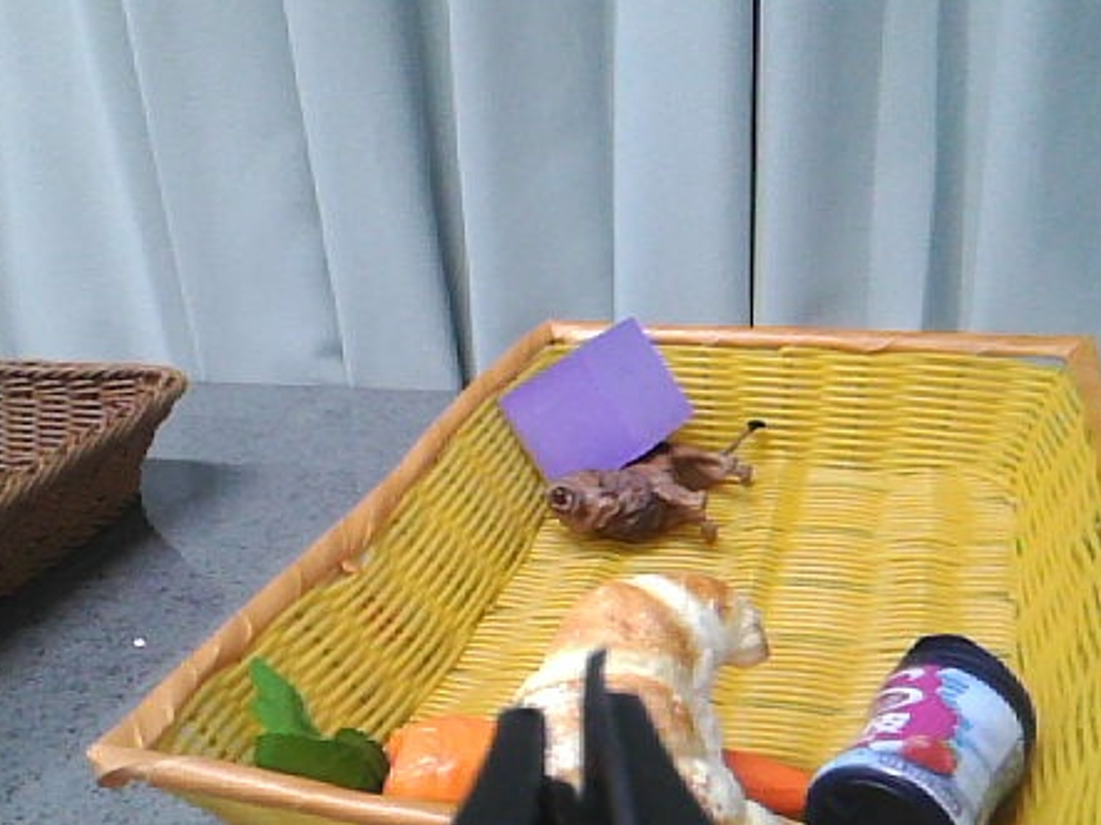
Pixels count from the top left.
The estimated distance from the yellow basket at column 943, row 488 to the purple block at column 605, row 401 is 17 centimeters.
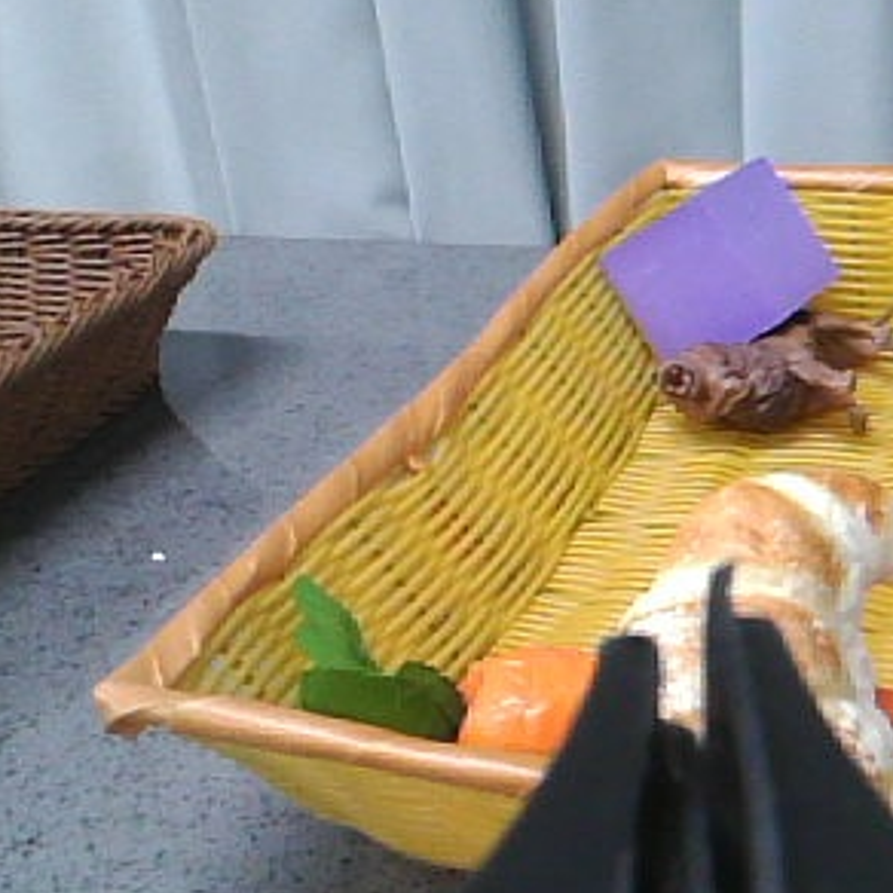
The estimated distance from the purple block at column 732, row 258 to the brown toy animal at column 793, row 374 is 5 centimeters.
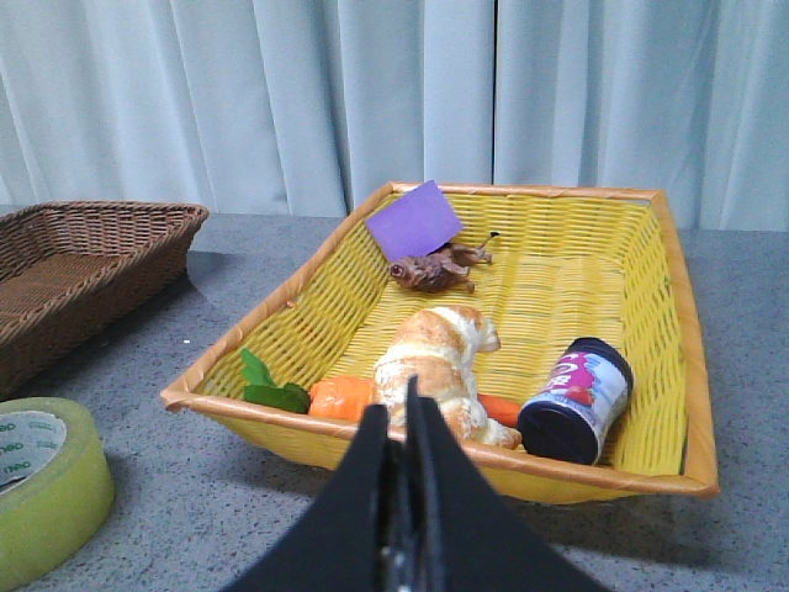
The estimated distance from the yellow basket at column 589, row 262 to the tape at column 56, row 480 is 48 centimeters.
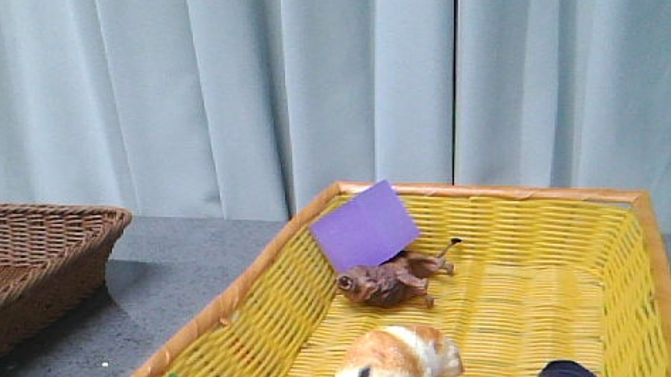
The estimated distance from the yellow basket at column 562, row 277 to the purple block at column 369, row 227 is 17 centimeters.
